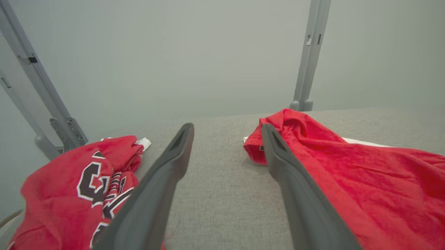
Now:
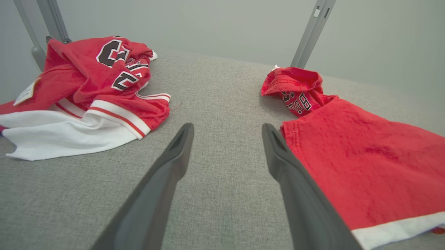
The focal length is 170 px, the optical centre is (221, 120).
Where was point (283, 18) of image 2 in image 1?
[275, 55]
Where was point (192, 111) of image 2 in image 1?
[193, 234]
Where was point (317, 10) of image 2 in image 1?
[309, 39]
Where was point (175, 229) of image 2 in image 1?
out of view
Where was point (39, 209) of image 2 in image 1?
out of view
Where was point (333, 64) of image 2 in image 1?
[339, 85]
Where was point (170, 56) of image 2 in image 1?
[165, 136]
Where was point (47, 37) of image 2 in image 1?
[49, 120]
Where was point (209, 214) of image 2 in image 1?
out of view
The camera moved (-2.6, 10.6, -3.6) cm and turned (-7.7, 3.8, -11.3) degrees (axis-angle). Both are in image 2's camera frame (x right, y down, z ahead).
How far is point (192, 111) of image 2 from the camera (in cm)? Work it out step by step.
In image 1: (193, 234)
Lens distortion: small
With the camera's turn undone = (193, 234) rotated by (7.7, -3.8, 11.3) degrees = (165, 197)
Disparity in y = 197 - 111 = 86 px
Pixels from centre = 197 - 120 = 77 px
Depth = (focal length * move down - pixels from centre * move ahead) / disparity = (170 * 10.6 - 77 * (-3.6)) / 86 = (1802 - (-277.2)) / 86 = 2079.2 / 86 = 24.2 cm
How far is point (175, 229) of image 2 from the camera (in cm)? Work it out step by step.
In image 1: out of view, so can't triangulate
Depth by eye: about 14.2 cm
